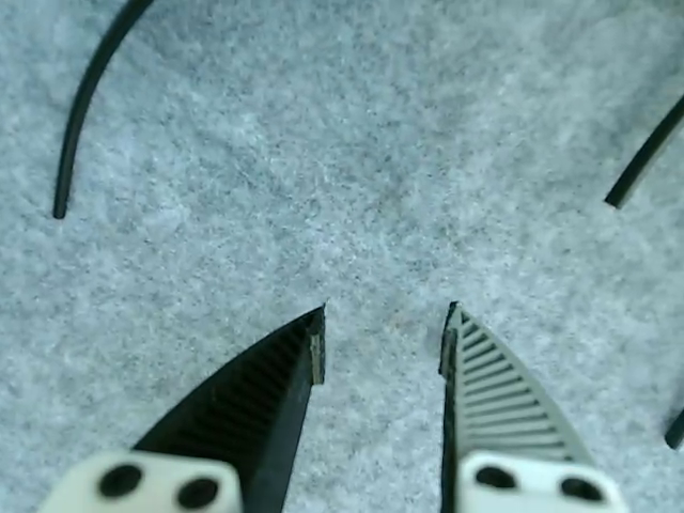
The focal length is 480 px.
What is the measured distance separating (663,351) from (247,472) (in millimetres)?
128

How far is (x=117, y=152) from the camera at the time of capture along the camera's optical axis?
0.406ft

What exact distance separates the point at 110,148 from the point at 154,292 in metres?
0.042

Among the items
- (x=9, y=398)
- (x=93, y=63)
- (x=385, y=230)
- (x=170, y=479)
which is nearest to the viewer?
(x=170, y=479)

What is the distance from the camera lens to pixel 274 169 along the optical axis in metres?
0.124

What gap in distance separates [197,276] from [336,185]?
1.89 inches

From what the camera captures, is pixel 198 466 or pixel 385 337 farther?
pixel 385 337

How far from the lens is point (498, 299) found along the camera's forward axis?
13.7cm

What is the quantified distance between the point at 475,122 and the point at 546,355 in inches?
2.91

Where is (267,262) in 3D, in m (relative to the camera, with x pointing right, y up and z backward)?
(-0.021, -0.001, -0.135)

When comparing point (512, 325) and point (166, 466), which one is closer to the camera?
point (166, 466)

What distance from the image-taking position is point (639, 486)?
16.7cm

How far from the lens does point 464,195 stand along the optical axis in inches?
4.92

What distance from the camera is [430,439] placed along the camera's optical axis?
0.160 metres

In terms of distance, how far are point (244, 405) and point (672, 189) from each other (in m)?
0.116

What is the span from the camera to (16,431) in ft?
0.540

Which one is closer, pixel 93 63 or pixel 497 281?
pixel 93 63

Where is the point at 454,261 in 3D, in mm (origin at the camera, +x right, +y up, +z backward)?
(31, -1, -133)

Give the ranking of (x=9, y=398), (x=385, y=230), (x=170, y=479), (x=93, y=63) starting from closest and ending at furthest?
1. (x=170, y=479)
2. (x=93, y=63)
3. (x=385, y=230)
4. (x=9, y=398)

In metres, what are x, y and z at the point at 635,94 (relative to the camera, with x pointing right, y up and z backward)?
(0.069, 0.038, -0.113)

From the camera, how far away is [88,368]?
15.2 centimetres

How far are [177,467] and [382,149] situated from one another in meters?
0.083

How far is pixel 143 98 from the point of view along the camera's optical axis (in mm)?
118
